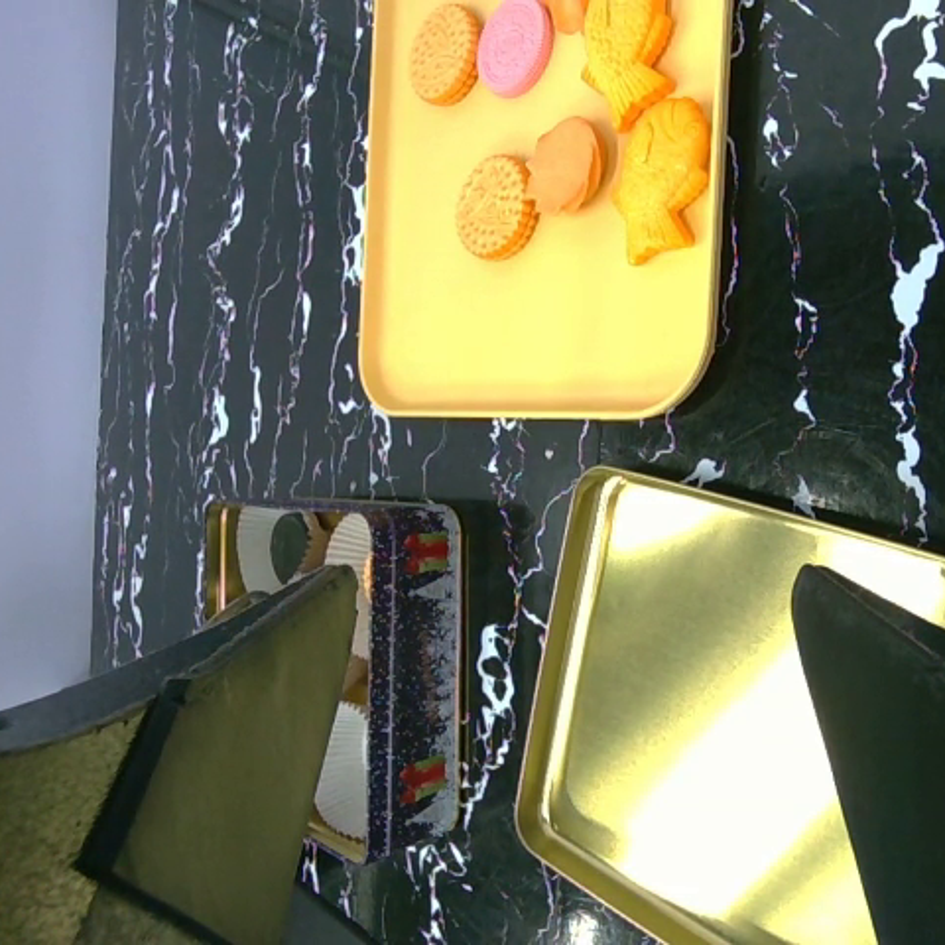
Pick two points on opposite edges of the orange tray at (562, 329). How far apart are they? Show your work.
Actual span ≈ 16.3 cm
Edges: (536, 416), (550, 64)
Span in the image = √((550 − 536)² + (416 − 64)²) = 352 px
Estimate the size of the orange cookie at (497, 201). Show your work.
Actual span ≈ 4.8 cm
Edges: (497, 156), (497, 258)
Span in the image = 258 − 156 = 102 px
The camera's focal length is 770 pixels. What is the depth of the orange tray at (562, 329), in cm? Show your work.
Depth = focal length × actual span ÷ span in the image = 770 × 16.3 ÷ 352 = 35.7 cm
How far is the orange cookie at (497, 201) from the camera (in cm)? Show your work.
Depth = focal length × actual span ÷ span in the image = 770 × 4.8 ÷ 102 = 36.2 cm
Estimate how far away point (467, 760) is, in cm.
39.2
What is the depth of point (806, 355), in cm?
27.8
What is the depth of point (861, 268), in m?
0.266
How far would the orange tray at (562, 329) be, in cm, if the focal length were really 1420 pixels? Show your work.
Depth = focal length × actual span ÷ span in the image = 1420 × 16.3 ÷ 352 = 65.8 cm
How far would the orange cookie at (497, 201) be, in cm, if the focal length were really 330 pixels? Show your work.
Depth = focal length × actual span ÷ span in the image = 330 × 4.8 ÷ 102 = 15.5 cm
